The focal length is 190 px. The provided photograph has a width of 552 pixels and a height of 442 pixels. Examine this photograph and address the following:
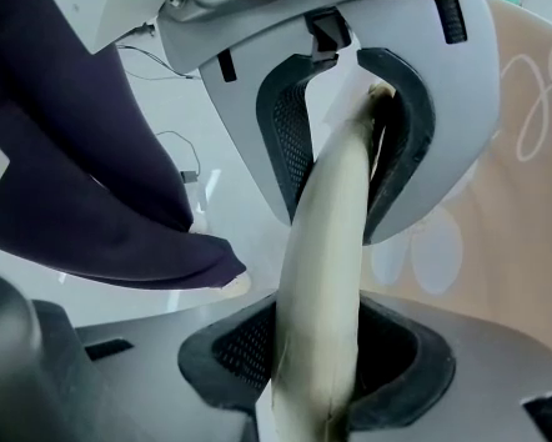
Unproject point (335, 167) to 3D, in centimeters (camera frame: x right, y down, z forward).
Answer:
(2.3, -2.1, 6.8)

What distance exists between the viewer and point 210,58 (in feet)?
0.225

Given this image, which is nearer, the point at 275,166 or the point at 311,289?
the point at 311,289

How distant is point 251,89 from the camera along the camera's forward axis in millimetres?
78

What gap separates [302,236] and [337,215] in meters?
0.015

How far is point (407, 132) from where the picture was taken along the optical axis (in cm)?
6.4

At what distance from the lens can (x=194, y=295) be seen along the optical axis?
0.685 meters

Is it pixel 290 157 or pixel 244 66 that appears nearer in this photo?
pixel 244 66

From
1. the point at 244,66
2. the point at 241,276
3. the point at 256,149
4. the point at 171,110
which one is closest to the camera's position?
the point at 244,66

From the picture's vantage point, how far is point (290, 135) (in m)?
0.098

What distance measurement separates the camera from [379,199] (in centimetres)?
9.1

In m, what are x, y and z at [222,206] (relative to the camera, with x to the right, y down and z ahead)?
(-0.218, -0.056, 0.781)

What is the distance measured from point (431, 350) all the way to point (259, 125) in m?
0.114

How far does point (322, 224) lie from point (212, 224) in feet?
2.449

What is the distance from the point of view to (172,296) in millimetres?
699

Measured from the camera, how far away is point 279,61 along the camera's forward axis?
0.208 ft

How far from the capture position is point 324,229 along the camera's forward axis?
2.61 inches

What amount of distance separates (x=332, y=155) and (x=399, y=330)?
0.223 feet

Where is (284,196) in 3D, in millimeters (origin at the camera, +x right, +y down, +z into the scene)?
(5, -15, 117)

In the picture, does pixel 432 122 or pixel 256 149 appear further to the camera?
pixel 256 149

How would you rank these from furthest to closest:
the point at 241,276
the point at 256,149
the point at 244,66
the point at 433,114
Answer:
the point at 241,276 > the point at 256,149 > the point at 244,66 > the point at 433,114

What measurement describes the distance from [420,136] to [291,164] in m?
0.068

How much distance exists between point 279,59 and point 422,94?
0.060 metres
